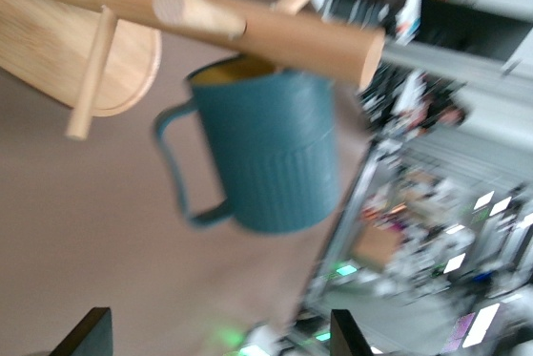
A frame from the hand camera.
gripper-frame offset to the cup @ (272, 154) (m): 0.02 to the right, 0.07 up and 0.04 forward
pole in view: Y
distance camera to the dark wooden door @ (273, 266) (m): no dark wooden door in view
